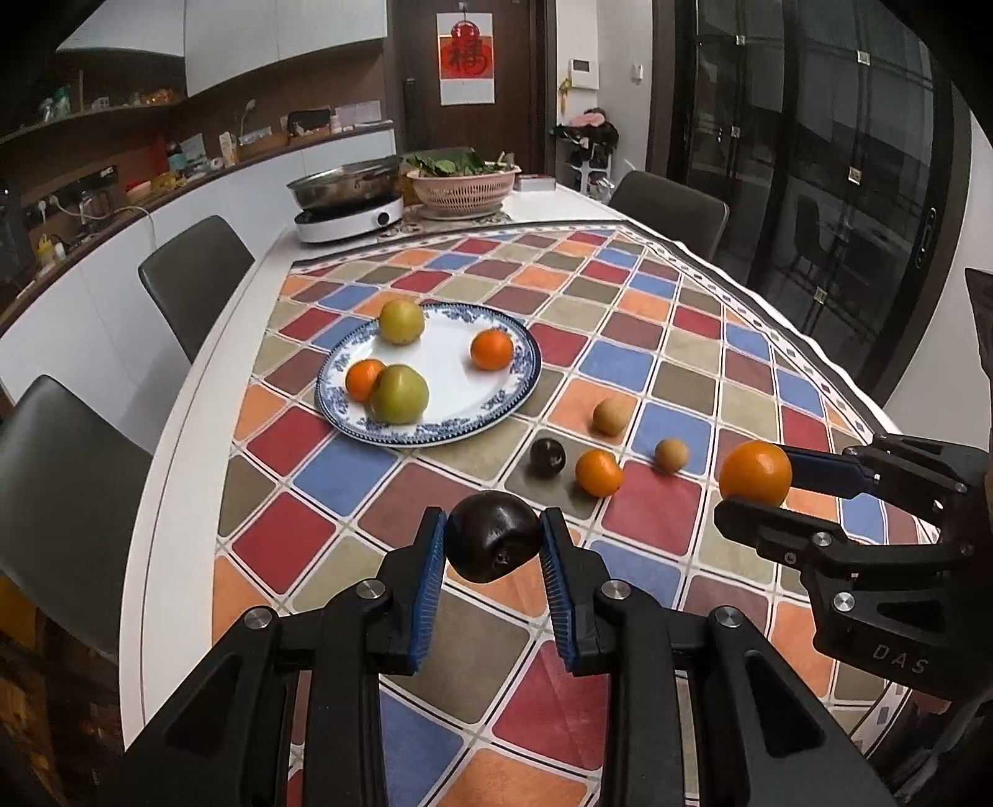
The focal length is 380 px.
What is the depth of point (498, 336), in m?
0.343
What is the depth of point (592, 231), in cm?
66.8
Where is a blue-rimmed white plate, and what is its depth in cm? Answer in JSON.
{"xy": [447, 398], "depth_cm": 33.1}
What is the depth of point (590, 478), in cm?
24.7
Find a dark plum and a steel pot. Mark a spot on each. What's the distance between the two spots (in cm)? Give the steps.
Dark plum: pixel (494, 544), depth ~ 10.4 cm
Steel pot: pixel (345, 186), depth ~ 59.3 cm
Offset in the image plane ~ 56.3 cm
Depth offset = 59.3 - 10.4 = 48.9 cm
Distance = sqrt(offset in the image plane**2 + depth offset**2) = sqrt(56.3**2 + 48.9**2) = 74.6 cm
